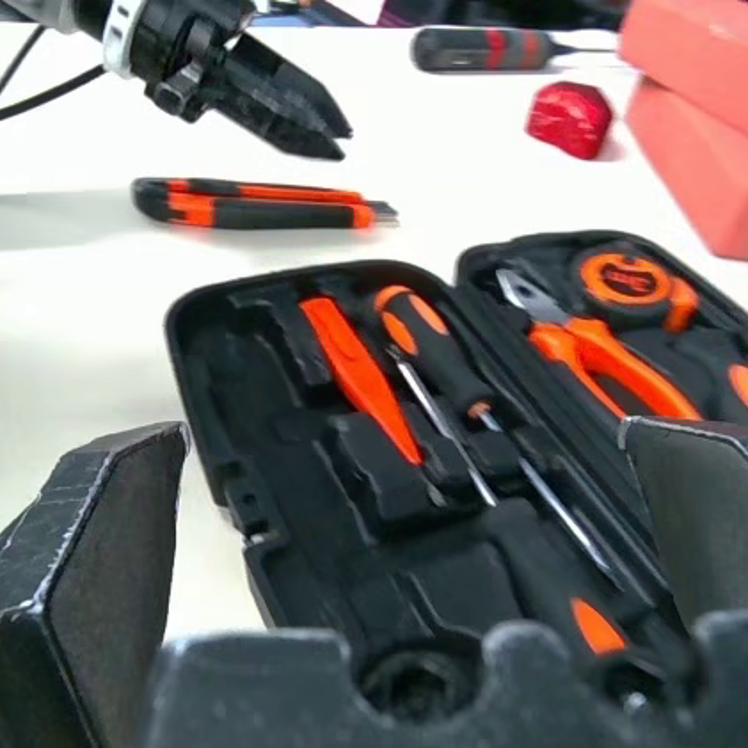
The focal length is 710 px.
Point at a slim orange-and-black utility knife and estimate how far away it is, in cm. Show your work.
Pixel: (262, 203)
Edges: (134, 198), (395, 217)
Size in the image = sqrt((395 - 134)^2 + (217 - 198)^2) = 262 px
Physical size: about 15.7 cm
Distance = focal length * physical size / size in the image = 710 * 15.7 / 262 = 42.5 cm
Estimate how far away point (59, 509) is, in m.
0.07
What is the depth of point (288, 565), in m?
0.23
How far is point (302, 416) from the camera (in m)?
0.29
